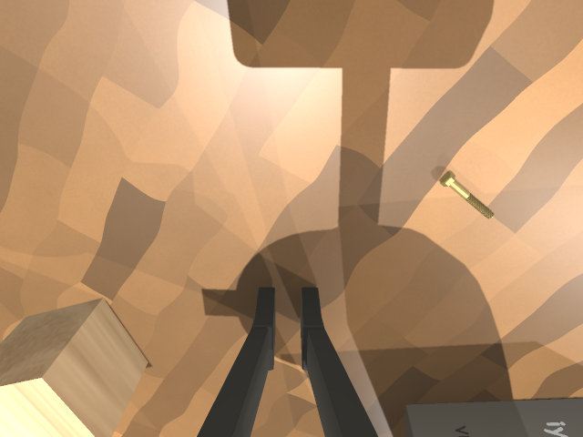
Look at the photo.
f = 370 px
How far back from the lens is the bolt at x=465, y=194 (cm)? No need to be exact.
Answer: That's 13 cm.
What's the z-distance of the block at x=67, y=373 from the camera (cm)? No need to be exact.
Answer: I'd say 14 cm.
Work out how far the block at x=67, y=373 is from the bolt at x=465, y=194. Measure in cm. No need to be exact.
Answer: Somewhere around 16 cm.
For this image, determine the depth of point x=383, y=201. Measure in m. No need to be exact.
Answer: Close to 0.14 m.
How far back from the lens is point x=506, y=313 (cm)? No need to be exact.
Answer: Point x=506, y=313 sits about 16 cm away.
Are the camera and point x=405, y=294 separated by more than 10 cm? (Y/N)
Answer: Y
